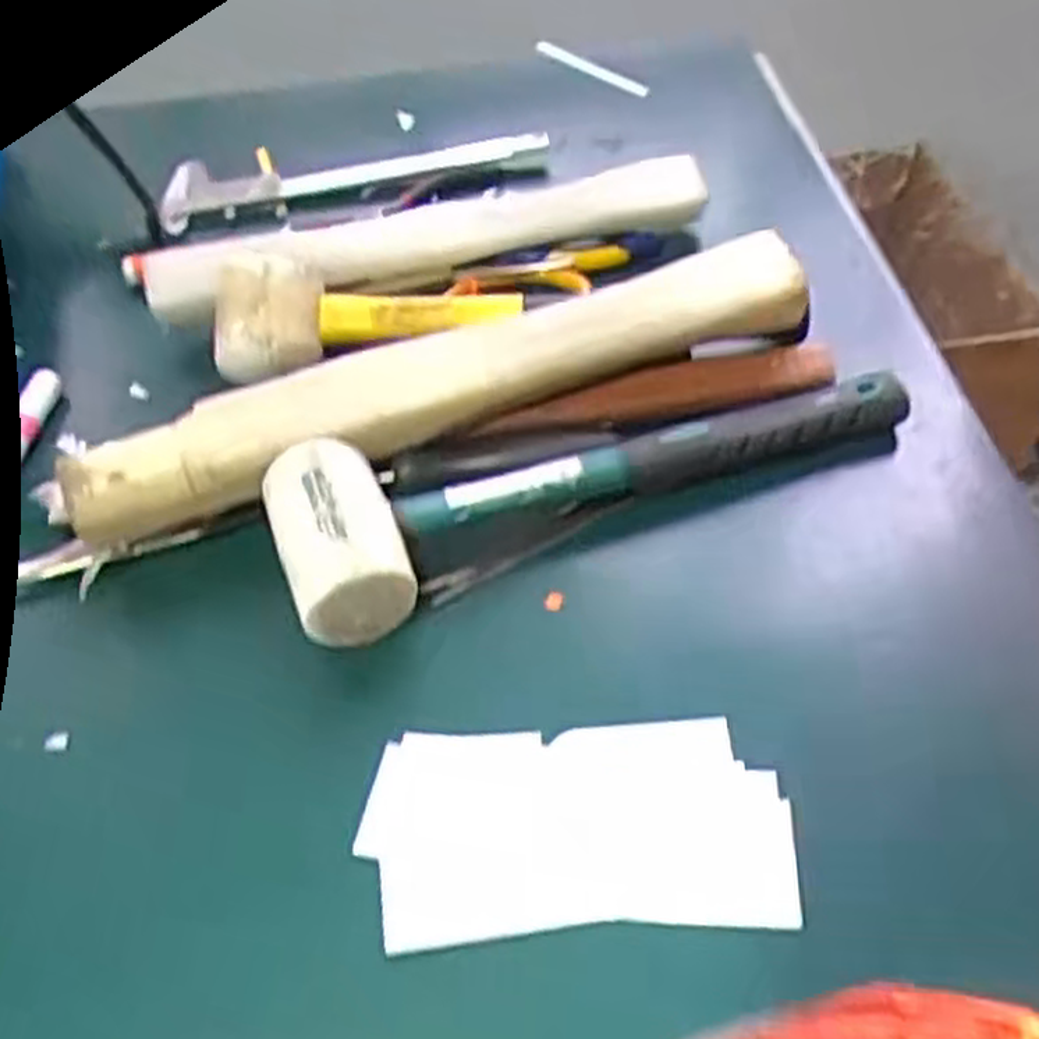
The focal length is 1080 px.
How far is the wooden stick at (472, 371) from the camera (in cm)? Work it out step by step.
Endpoints: (47, 509), (802, 265)
Physical span ≈ 34.4 cm
Span in the image = √((802 − 47)² + (509 − 265)²) = 793 px
Depth = focal length × physical span / span in the image = 1080 × 34.4 / 793 = 46.8 cm
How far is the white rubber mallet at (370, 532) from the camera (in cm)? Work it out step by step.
Endpoints: (287, 586), (903, 382)
Physical span ≈ 27.7 cm
Span in the image = √((903 − 287)² + (586 − 382)²) = 649 px
Depth = focal length × physical span / span in the image = 1080 × 27.7 / 649 = 46.1 cm
